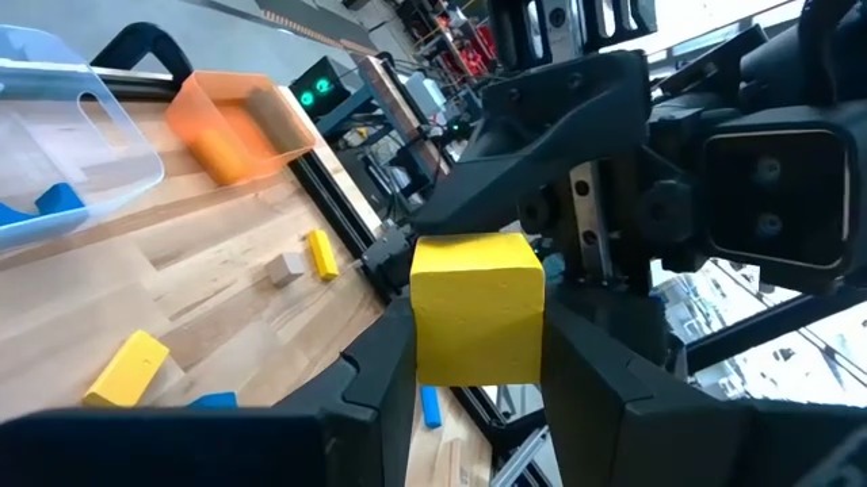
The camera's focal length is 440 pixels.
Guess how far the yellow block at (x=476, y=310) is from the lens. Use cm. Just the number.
9.7
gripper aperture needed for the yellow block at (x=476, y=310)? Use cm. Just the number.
2.9
